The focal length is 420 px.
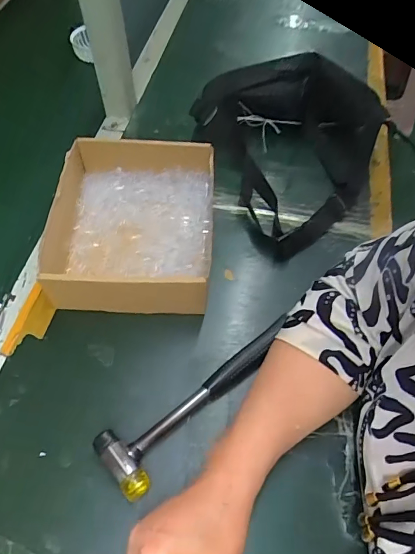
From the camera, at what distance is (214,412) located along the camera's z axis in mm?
413

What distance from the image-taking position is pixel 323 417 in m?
0.381

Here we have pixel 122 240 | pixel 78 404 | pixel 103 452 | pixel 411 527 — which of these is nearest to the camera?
pixel 411 527

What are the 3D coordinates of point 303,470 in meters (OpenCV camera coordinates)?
(0.088, 0.176, 0.385)

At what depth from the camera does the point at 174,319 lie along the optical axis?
0.473m

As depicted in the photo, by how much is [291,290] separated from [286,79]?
30.2 cm

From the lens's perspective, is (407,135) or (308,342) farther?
(407,135)

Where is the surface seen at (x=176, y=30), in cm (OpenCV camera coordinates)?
(-4.8, -38.9, 66.8)

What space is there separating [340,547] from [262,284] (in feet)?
0.872

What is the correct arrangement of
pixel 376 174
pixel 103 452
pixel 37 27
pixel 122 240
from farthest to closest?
pixel 37 27, pixel 376 174, pixel 122 240, pixel 103 452

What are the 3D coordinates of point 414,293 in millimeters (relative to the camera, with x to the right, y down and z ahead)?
(159, 13, 326)

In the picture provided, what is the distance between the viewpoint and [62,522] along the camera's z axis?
35.9 centimetres

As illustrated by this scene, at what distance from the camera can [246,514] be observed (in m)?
0.314

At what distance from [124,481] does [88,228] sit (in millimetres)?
296

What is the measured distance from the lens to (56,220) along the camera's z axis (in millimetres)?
483

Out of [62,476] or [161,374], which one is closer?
[62,476]

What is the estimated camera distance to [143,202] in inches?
21.34

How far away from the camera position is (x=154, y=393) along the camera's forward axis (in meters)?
0.424

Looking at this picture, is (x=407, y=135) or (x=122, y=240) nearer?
(x=122, y=240)

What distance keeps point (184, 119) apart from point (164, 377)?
37.4cm

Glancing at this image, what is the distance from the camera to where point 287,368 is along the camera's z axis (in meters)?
0.380

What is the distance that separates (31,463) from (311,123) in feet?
1.824

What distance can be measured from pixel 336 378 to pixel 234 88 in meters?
0.420
